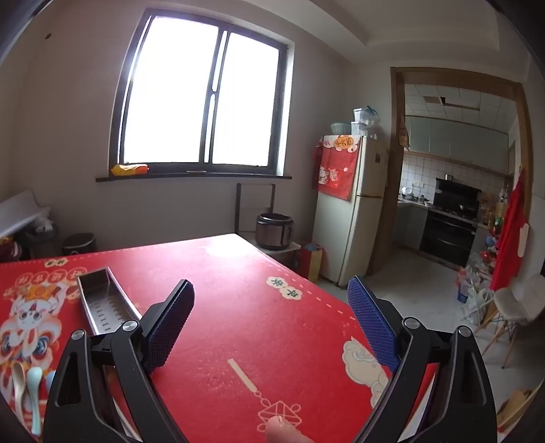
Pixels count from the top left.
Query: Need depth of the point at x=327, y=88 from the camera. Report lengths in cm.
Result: 186.2
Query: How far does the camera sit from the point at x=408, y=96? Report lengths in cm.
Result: 215.1
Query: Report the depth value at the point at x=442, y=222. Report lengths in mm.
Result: 2401
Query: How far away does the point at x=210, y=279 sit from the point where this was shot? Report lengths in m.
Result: 0.504
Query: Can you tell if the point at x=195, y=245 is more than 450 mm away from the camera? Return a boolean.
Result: True
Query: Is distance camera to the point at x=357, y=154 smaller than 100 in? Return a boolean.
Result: True
